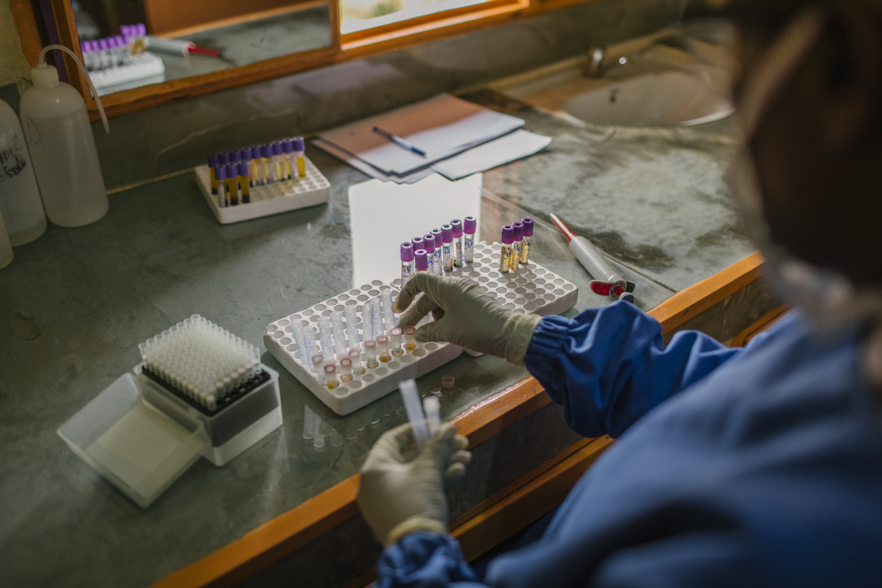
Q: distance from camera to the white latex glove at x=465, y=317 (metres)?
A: I'd estimate 1.164 metres.
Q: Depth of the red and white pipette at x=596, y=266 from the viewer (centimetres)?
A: It's roughly 134.4 centimetres from the lens.
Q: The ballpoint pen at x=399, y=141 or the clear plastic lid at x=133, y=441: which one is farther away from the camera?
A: The ballpoint pen sits farther back.
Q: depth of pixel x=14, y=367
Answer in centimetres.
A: It's about 116.4 centimetres away.
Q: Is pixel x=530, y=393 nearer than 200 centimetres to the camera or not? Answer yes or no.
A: yes
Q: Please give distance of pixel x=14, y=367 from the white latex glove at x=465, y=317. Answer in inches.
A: They're about 22.1 inches apart.
